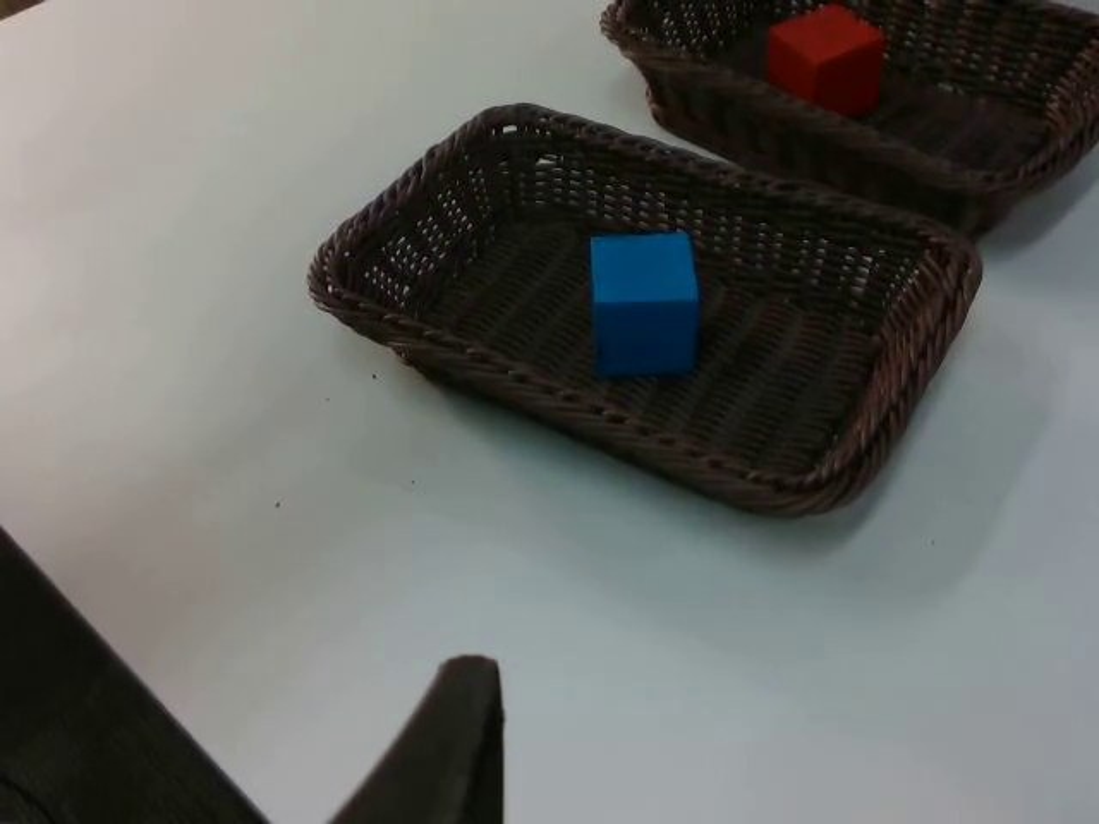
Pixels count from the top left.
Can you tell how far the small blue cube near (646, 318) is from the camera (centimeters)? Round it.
50 cm.

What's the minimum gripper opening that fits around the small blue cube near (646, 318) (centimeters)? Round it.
5 cm.

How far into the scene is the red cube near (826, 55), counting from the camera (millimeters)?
610 mm.

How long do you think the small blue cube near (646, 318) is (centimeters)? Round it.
7 cm.

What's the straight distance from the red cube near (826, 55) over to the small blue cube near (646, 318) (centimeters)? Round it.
23 cm.

